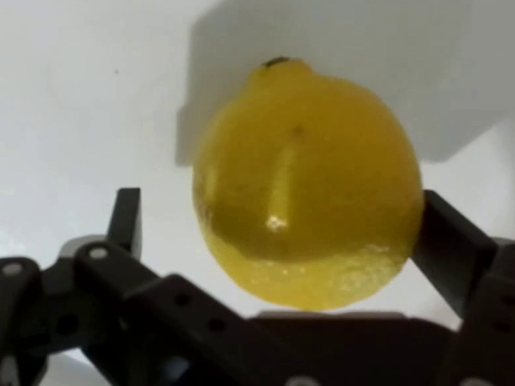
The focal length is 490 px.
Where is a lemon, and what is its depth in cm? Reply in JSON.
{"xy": [309, 194], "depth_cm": 12.9}
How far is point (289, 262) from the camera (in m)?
0.132
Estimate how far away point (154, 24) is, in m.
0.172
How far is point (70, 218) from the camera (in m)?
0.188
